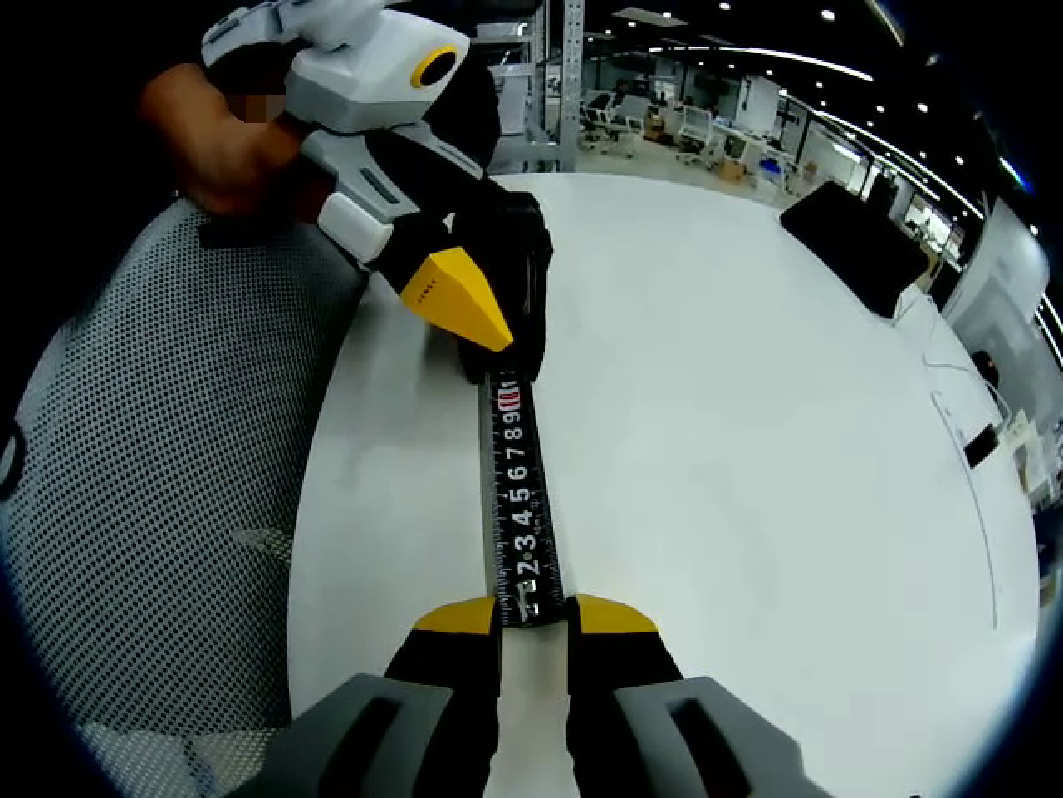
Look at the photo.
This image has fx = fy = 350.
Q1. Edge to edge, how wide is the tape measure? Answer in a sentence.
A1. The tape measure has a width of 2.5 cm.

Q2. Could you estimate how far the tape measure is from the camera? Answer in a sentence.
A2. The distance between the lens and the tape measure is 12.3 cm.

